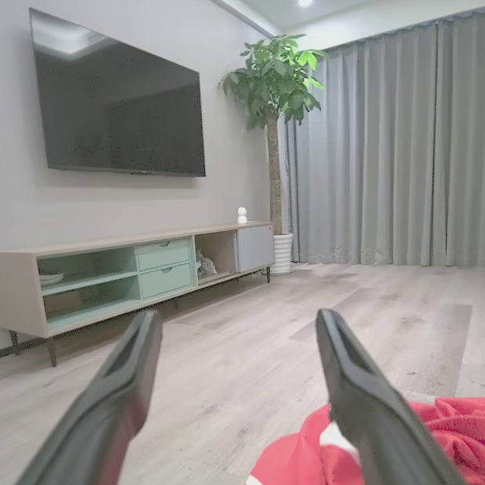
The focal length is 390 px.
Prompt: If I poke the right side of the potted tree, as seen in the image, does it move closer to the dark television?
Response: Yes

Prompt: If I drag the dark television straight toward the potted tree, which way does it move in the image, right or left?
Response: Right

